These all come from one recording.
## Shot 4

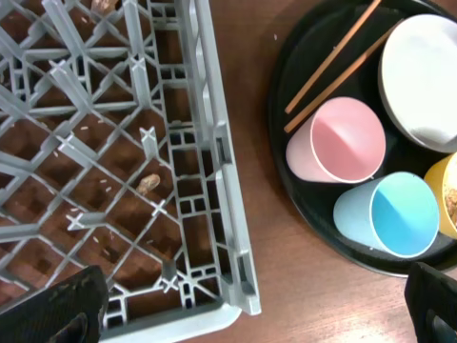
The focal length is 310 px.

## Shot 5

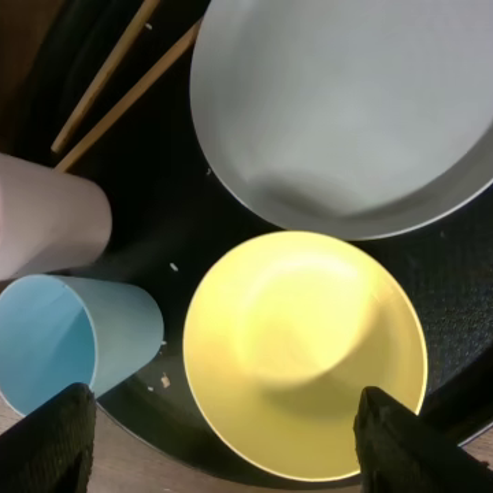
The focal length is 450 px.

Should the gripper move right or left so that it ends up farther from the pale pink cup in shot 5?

right

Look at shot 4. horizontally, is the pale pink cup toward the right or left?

right

